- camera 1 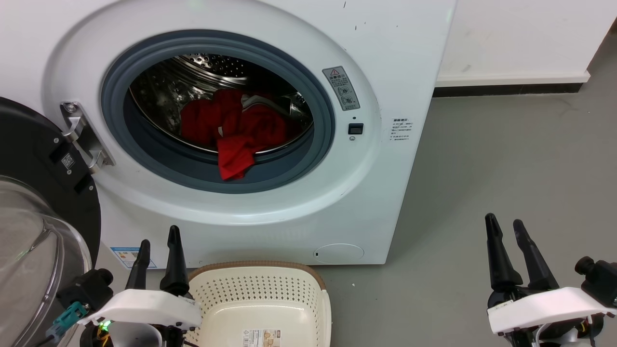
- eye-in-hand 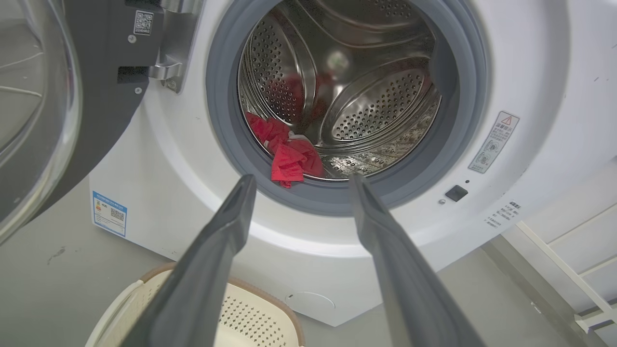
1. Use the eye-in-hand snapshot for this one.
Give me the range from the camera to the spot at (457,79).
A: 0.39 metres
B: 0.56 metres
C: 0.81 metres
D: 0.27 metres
D
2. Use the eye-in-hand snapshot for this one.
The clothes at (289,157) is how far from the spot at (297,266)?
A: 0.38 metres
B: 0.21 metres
B
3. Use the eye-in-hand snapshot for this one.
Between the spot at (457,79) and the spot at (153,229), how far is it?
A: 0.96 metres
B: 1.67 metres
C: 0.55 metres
C
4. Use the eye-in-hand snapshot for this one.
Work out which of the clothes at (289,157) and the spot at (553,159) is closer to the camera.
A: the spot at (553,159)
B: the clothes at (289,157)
A
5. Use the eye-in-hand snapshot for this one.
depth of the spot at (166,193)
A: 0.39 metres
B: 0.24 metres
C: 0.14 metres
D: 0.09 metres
A
